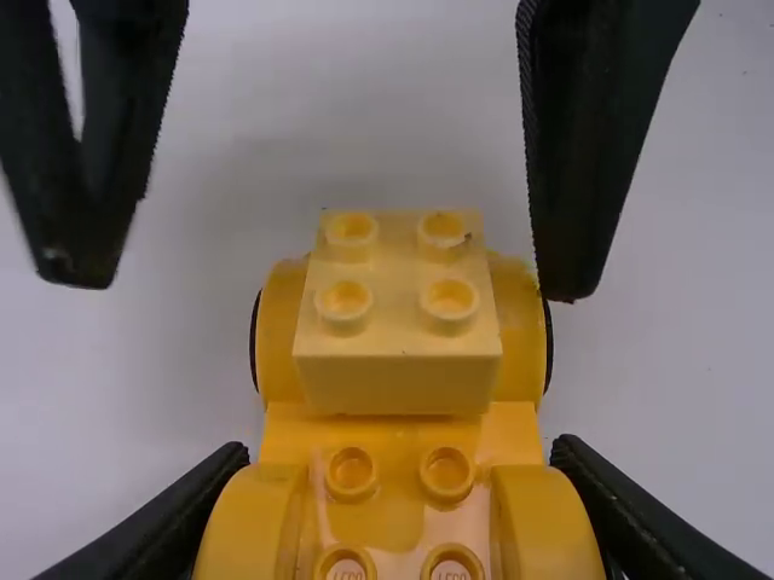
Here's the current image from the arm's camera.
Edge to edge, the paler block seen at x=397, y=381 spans 3.3 centimetres.
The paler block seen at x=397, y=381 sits 7.8 centimetres from the camera.
